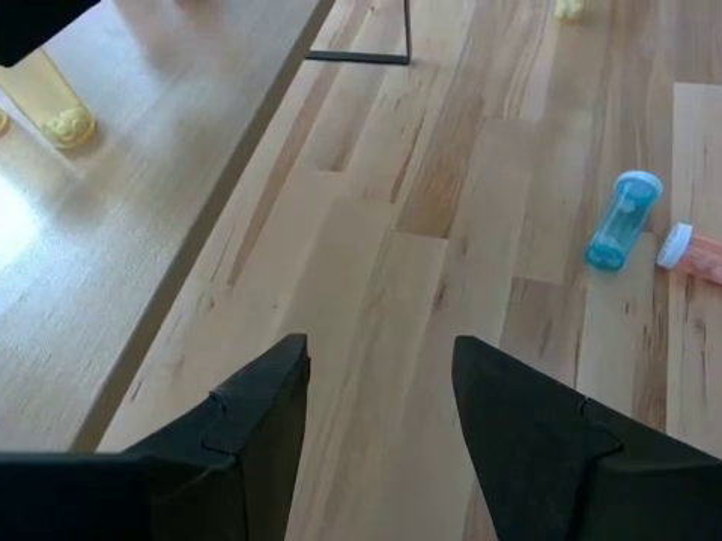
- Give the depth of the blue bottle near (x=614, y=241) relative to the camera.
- 0.290 m
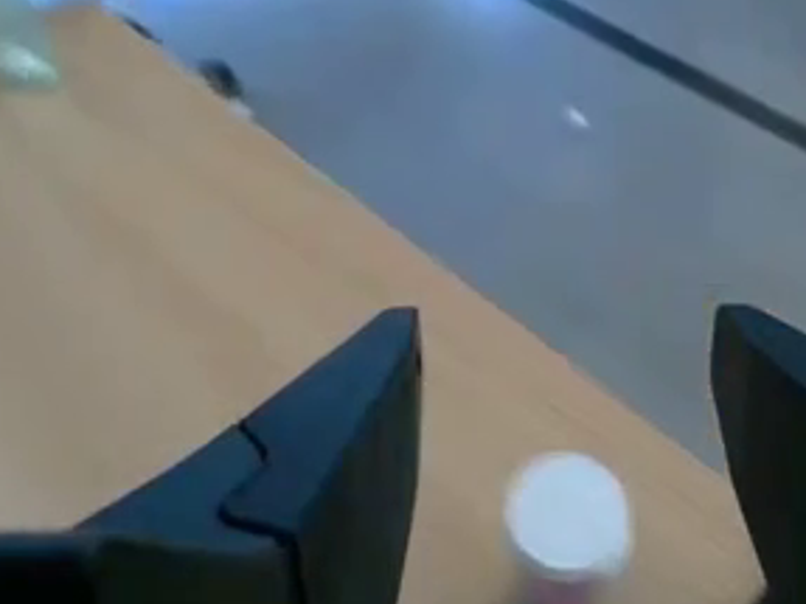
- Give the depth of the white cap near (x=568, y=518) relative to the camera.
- 0.195 m
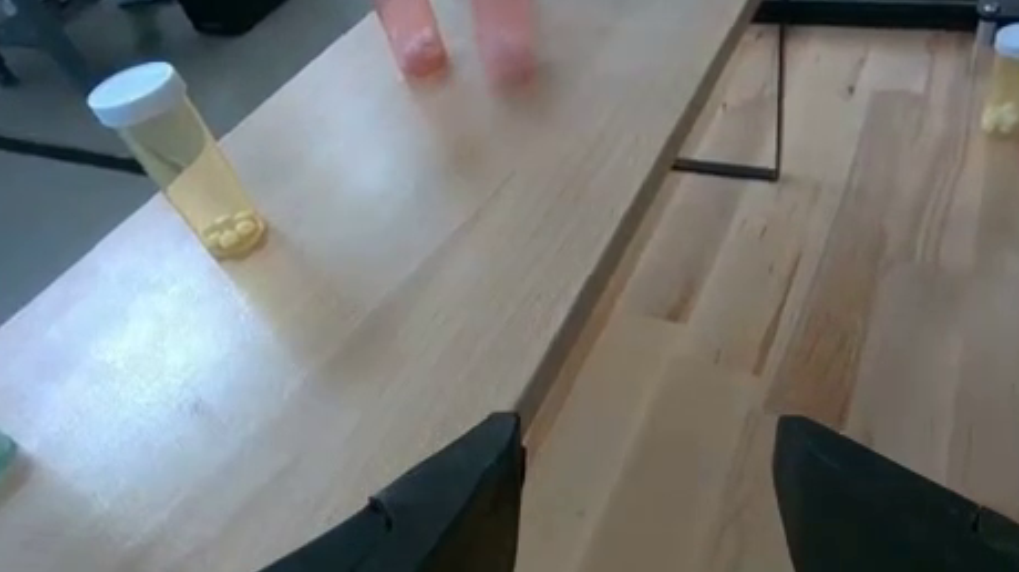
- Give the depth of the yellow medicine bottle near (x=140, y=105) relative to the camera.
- 0.210 m
